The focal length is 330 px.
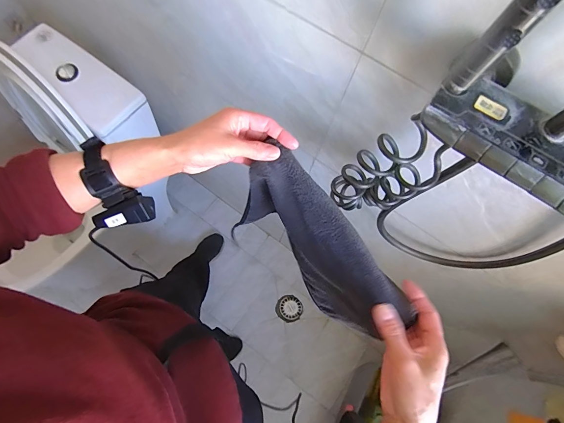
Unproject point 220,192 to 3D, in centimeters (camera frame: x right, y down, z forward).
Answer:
(-28.2, -8.7, 145.8)

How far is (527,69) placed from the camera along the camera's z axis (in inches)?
14.02

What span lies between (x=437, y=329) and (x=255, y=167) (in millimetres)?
282

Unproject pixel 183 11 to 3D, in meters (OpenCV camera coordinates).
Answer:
(-0.205, -0.411, 0.661)

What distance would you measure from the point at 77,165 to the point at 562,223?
0.624m

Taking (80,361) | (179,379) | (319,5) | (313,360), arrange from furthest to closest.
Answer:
(313,360)
(319,5)
(179,379)
(80,361)

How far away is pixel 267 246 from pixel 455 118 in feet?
3.684

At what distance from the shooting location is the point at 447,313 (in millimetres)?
911

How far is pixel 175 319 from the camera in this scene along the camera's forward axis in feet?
1.555

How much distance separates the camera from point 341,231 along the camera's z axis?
1.367 ft

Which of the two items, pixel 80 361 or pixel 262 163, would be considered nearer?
pixel 80 361

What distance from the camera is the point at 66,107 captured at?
0.660 meters

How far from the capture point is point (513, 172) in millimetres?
331

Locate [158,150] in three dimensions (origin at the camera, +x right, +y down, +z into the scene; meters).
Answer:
(-0.136, -0.067, 0.349)

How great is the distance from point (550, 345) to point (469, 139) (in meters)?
0.654

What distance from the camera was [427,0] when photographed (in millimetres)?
357

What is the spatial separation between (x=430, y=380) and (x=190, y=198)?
1231 mm

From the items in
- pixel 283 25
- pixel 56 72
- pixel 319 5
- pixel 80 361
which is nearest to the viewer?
pixel 80 361

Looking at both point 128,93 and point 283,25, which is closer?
point 283,25

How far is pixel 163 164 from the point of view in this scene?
1.171ft

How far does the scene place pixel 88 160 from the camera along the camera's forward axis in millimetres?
340

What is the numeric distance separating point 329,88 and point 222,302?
3.248 ft

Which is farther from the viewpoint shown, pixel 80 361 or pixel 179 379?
pixel 179 379
